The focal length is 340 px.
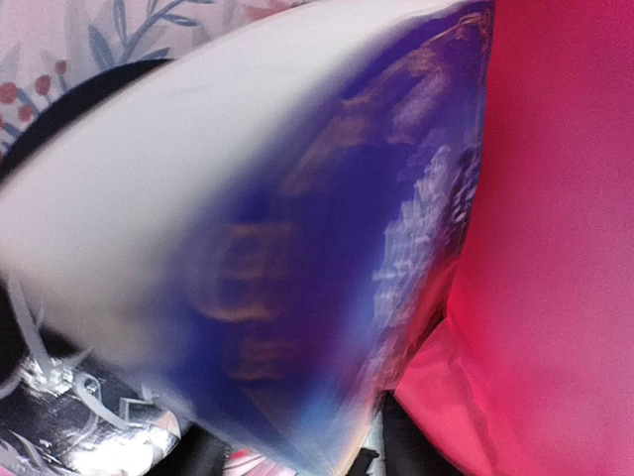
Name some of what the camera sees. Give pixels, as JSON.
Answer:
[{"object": "blue book", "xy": [327, 249]}]

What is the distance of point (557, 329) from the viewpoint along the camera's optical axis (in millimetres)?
137

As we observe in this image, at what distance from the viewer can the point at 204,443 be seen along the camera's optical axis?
67mm

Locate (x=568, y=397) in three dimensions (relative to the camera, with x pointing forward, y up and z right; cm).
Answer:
(12.7, -8.8, 13.8)

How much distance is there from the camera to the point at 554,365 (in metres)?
0.14

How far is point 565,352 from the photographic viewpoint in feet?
0.43

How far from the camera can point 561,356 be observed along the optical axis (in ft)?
0.44

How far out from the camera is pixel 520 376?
0.530ft

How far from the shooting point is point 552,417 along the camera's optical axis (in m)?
0.14

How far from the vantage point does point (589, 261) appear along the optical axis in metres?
0.12

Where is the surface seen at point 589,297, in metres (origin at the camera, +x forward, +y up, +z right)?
(0.119, -0.031, 0.133)
